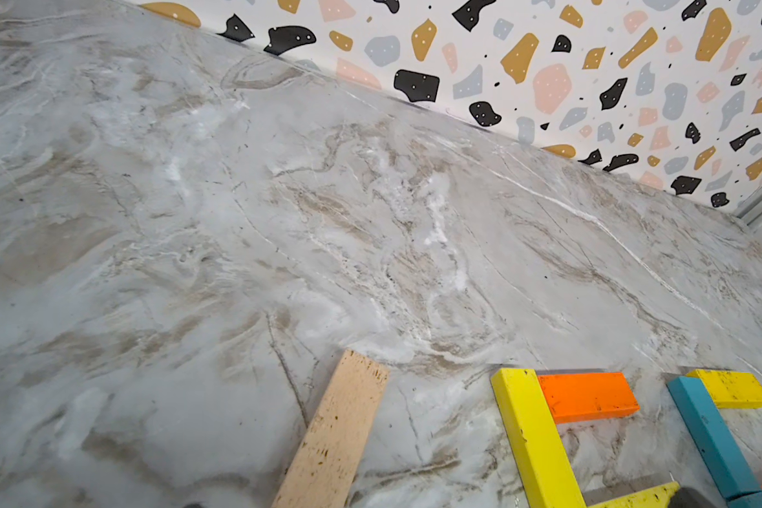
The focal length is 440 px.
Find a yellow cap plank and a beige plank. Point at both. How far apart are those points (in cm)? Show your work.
Yellow cap plank: pixel (730, 388), depth ~ 39.3 cm
Beige plank: pixel (332, 452), depth ~ 21.1 cm
Difference across the image ~ 32.1 cm
Depth difference = 39.3 - 21.1 = 18.2 cm
Distance = sqrt(difference across the image**2 + depth difference**2) = sqrt(32.1**2 + 18.2**2) = 36.9 cm
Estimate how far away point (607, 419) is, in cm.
32.5
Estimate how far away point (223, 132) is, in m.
0.333
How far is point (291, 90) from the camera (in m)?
0.404
